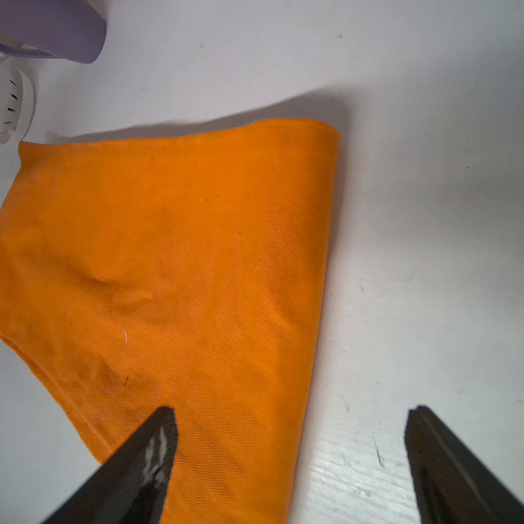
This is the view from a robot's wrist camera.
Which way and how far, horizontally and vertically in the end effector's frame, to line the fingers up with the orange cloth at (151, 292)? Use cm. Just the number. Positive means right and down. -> -12.3, 6.9
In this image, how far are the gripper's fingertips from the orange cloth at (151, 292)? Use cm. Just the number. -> 21.6
